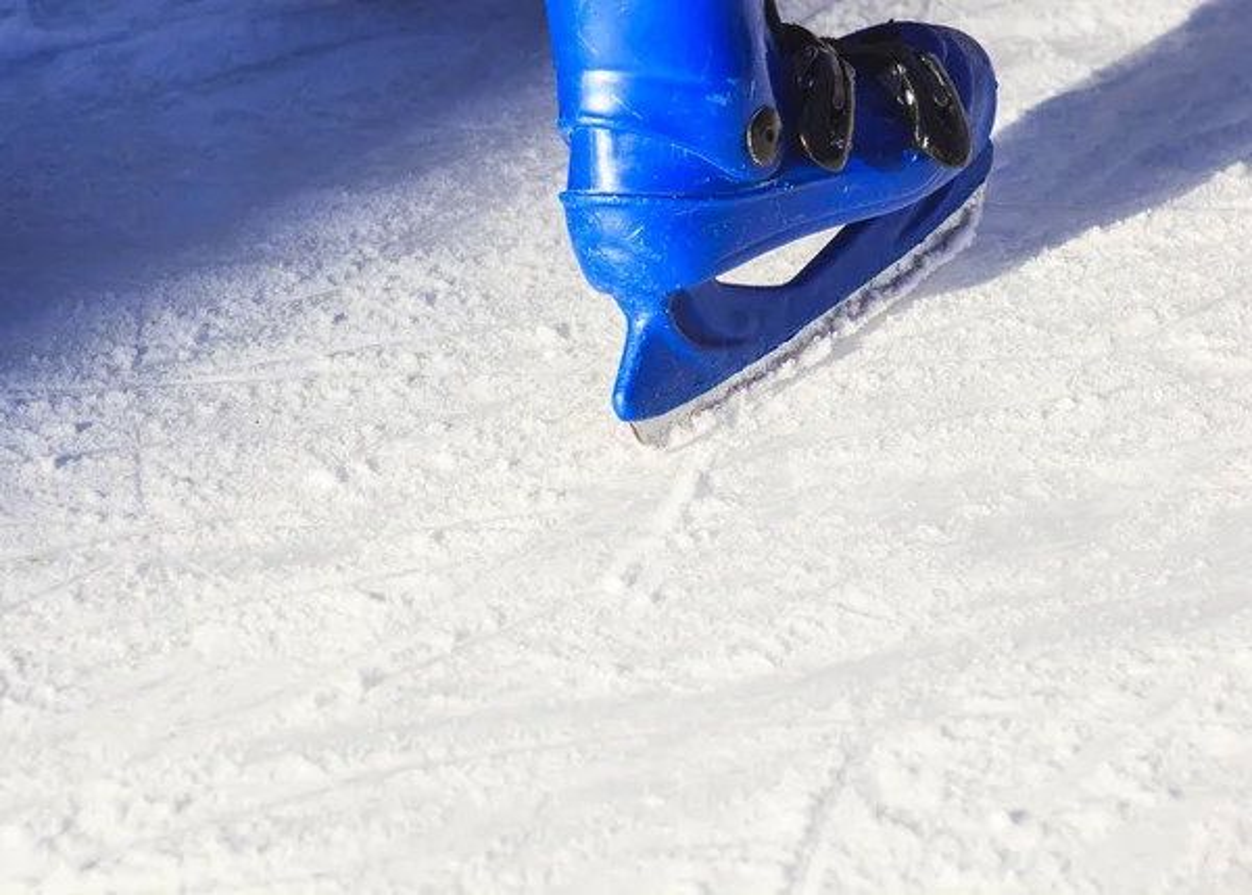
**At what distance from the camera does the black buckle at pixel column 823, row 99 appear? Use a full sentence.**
The black buckle at pixel column 823, row 99 lies at roughly 144 cm from the camera.

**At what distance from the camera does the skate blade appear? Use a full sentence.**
The skate blade appears at a camera distance of 151 cm.

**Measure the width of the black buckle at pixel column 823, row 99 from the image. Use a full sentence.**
Measured across, the black buckle at pixel column 823, row 99 comes to 3 cm.

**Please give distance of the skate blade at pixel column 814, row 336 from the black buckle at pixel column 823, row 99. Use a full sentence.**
Measured point to point, the skate blade at pixel column 814, row 336 and the black buckle at pixel column 823, row 99 are 14 cm apart.

